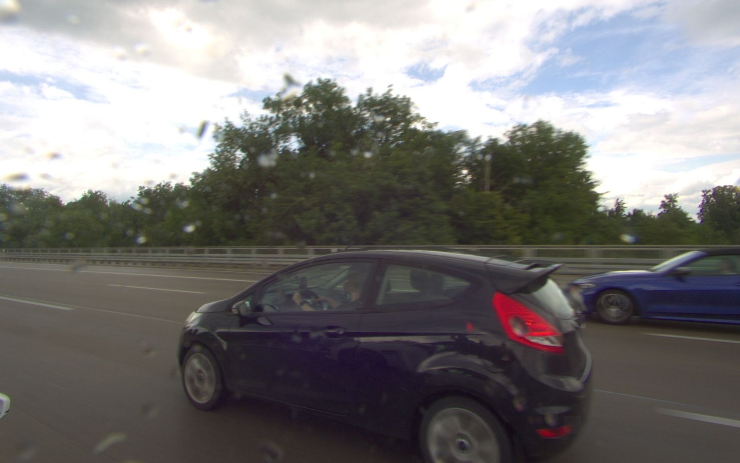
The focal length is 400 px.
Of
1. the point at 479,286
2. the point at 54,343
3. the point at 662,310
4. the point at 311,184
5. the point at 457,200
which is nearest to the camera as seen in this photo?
the point at 479,286

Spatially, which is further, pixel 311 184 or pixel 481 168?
pixel 481 168

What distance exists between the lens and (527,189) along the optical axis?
40046mm

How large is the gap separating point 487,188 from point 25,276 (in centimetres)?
3062

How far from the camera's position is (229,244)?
31.4m

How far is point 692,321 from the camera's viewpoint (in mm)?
6922

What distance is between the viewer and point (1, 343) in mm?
6166

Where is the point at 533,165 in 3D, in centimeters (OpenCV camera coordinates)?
(1613, -628, 4002)

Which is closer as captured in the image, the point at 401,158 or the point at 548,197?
the point at 401,158

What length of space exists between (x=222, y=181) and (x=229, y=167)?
147 cm

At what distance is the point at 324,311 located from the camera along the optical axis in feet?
10.9

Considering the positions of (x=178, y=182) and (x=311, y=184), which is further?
(x=178, y=182)

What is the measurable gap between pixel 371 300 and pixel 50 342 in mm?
6166

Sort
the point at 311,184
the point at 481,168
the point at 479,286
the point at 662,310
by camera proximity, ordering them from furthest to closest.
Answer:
the point at 481,168 → the point at 311,184 → the point at 662,310 → the point at 479,286

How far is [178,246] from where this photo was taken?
3542cm

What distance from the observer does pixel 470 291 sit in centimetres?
280

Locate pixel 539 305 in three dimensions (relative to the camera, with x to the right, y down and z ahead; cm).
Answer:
(147, 62, 348)

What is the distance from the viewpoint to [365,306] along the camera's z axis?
9.42 feet

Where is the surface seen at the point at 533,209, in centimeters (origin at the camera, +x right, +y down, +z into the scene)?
(1425, -185, 3508)

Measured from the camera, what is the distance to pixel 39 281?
1718 cm

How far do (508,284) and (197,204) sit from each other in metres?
34.4

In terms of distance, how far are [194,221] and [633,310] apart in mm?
32339

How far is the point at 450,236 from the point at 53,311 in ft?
70.6
